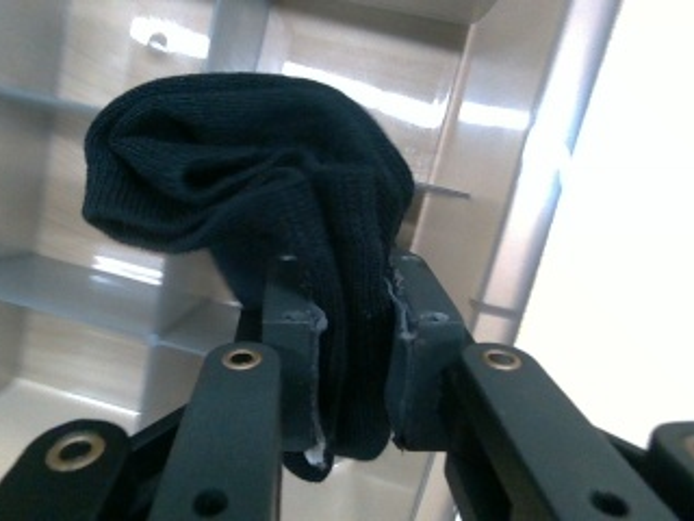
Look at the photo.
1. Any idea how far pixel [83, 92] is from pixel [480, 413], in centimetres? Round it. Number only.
17
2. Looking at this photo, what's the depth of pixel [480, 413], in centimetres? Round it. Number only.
7
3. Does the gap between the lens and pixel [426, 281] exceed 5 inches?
No
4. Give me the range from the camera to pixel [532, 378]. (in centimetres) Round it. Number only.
7
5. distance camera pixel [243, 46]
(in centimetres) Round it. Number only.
16
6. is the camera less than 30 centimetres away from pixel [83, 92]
Yes
